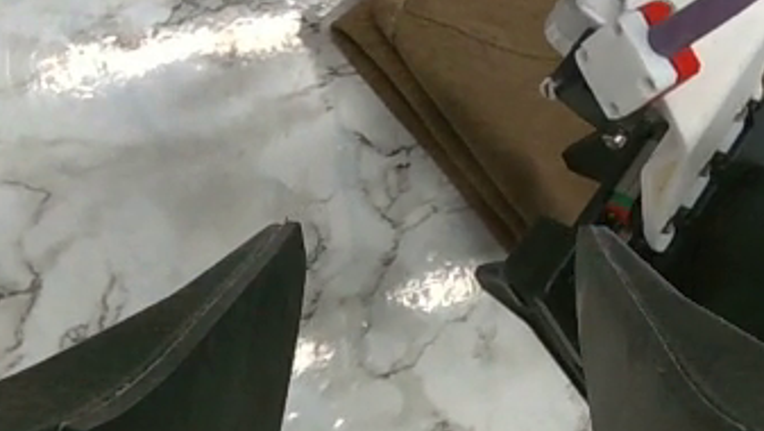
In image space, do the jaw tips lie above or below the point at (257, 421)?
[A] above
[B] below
A
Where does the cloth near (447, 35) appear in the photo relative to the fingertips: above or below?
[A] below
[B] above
B
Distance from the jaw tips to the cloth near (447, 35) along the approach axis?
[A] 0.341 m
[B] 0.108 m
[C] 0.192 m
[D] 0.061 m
C
